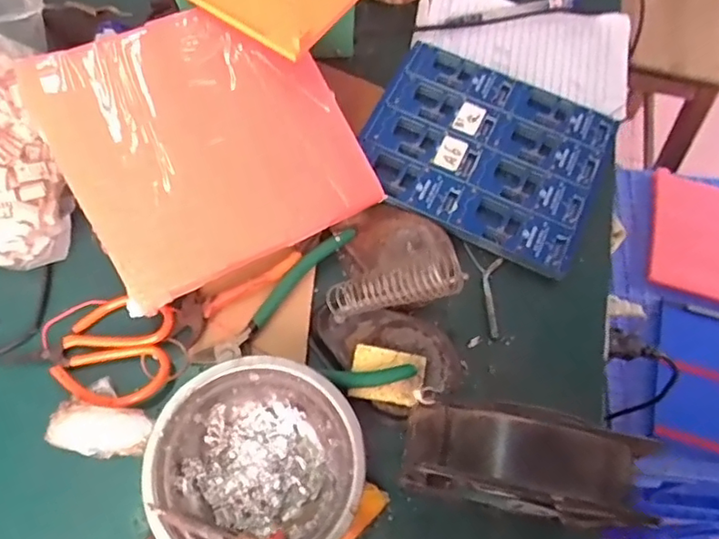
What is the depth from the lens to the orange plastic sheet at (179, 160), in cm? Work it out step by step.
Edges: (136, 28), (252, 262)
Actual span across the view: about 18.4 cm
Span in pixels = sqrt((252 - 136)^2 + (262 - 28)^2) = 261 px
Focal length: about 580 px
Distance = focal length * actual span / span in pixels = 580 * 18.4 / 261 = 40.9 cm
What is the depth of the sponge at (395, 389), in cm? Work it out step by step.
Edges: (350, 368), (423, 383)
Actual span across the view: about 5.0 cm
Span in pixels = sqrt((423 - 350)^2 + (383 - 368)^2) = 75 px
Distance = focal length * actual span / span in pixels = 580 * 5.0 / 75 = 38.7 cm
